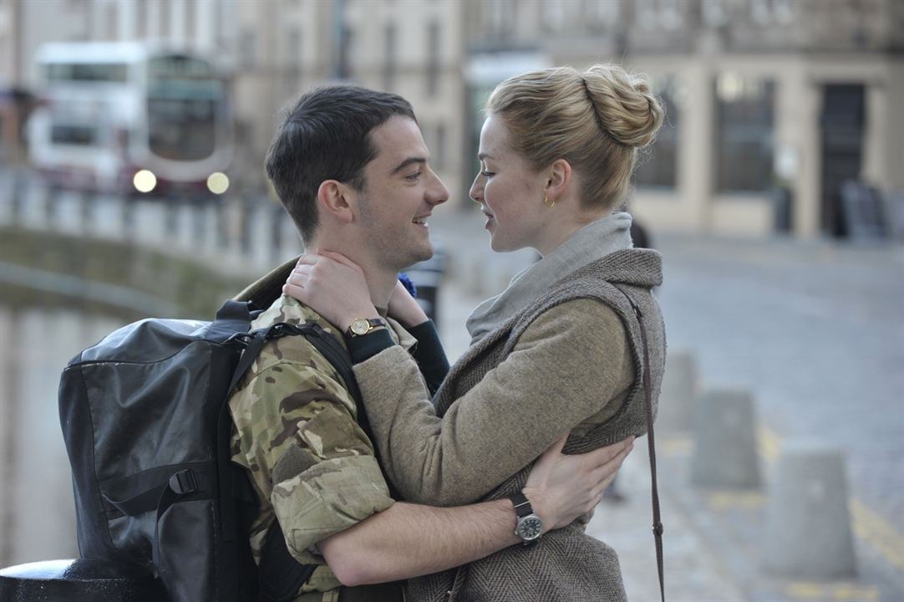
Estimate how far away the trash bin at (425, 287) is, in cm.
1058.6
